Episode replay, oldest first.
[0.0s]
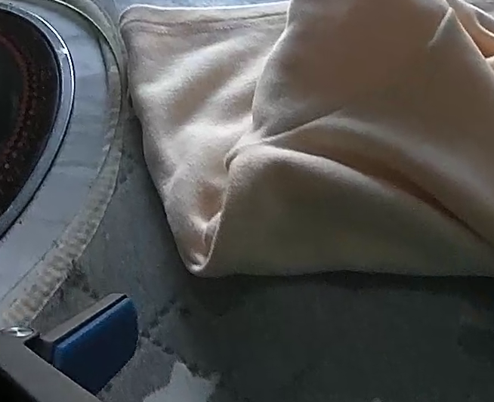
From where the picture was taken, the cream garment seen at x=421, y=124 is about 19.8 cm away.
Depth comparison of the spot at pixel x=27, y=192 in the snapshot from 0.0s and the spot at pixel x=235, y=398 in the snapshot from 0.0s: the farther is the spot at pixel x=27, y=192 in the snapshot from 0.0s.
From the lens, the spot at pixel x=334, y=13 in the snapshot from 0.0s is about 21.5 cm away.
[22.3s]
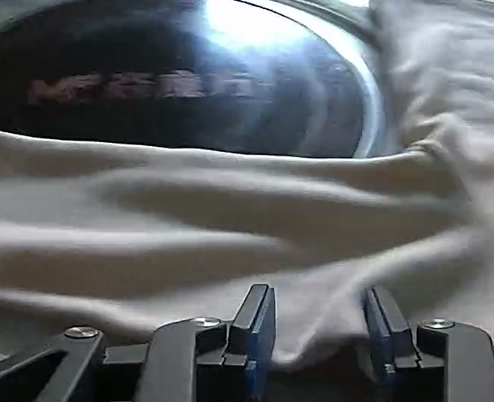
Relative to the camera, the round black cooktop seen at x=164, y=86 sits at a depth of 27.9 cm.
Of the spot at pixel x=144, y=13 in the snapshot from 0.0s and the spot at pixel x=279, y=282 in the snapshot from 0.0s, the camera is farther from the spot at pixel x=144, y=13 in the snapshot from 0.0s.
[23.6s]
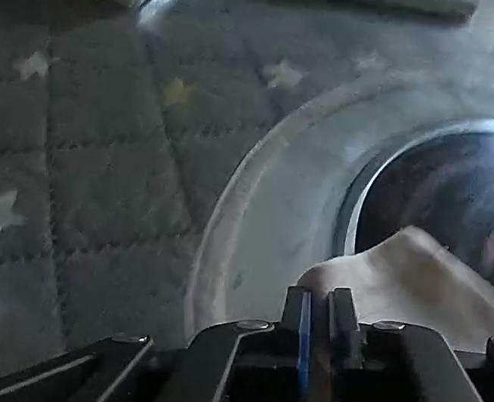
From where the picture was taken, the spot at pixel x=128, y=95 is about 26.4 cm away.
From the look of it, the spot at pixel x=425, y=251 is 18.9 cm from the camera.
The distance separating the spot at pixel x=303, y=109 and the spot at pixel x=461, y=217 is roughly 9.4 cm.
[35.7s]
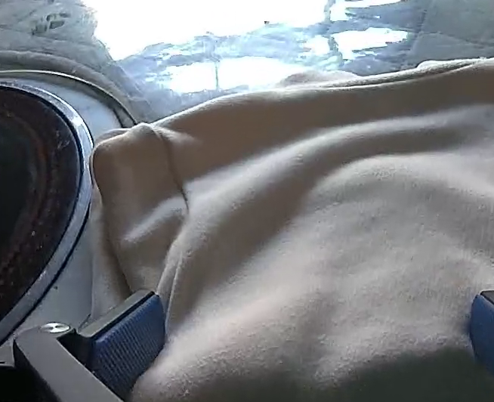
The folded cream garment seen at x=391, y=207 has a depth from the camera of 18.7 cm.
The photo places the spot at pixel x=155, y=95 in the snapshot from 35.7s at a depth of 29.6 cm.
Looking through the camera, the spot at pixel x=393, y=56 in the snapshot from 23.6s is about 33.0 cm away.
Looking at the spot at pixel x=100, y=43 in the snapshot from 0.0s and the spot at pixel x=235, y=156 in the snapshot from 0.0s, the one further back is the spot at pixel x=100, y=43 in the snapshot from 0.0s.
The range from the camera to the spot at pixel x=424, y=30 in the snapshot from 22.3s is 31.7 cm.
